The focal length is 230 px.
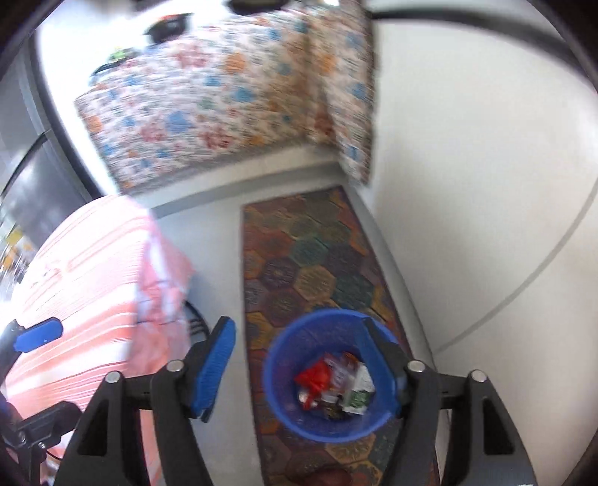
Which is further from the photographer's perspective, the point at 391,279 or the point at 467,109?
the point at 391,279

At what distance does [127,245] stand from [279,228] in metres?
0.654

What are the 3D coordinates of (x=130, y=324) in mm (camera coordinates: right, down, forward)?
(-221, 90, 240)

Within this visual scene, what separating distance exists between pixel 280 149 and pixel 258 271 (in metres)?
0.510

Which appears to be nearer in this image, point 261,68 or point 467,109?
point 467,109

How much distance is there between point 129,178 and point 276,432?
1.131m

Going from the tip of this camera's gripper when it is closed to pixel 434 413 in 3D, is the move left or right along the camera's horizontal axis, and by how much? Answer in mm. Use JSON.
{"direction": "right", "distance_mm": 43}

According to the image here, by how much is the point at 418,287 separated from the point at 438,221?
20.3cm

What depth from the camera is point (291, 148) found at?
0.891 metres

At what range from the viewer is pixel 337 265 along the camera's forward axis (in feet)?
2.559

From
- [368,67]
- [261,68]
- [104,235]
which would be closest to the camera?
[104,235]

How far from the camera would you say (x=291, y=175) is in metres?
1.011

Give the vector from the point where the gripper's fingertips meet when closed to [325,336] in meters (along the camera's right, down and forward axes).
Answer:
(0.064, 0.139, 0.356)

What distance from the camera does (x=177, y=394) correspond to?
0.061 m

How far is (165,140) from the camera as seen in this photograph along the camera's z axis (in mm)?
725

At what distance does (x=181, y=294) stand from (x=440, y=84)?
736mm

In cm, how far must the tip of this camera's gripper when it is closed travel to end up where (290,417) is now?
34.2

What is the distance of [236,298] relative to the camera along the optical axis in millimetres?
758

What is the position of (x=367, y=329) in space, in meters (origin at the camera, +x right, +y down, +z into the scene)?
(0.035, 0.036, 0.105)

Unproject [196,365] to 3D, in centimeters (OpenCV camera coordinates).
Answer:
(-3.9, 4.2, 7.7)

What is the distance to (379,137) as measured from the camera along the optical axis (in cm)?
52.2

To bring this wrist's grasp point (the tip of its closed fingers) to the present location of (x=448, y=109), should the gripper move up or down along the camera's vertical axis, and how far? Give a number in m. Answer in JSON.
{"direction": "up", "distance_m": 0.273}

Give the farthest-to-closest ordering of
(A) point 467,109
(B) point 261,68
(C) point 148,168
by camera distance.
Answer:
(C) point 148,168 > (B) point 261,68 > (A) point 467,109

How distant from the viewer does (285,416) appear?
33.1cm

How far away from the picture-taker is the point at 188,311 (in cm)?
73.9

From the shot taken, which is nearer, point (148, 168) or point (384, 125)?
point (384, 125)

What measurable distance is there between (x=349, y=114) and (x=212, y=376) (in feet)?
2.254
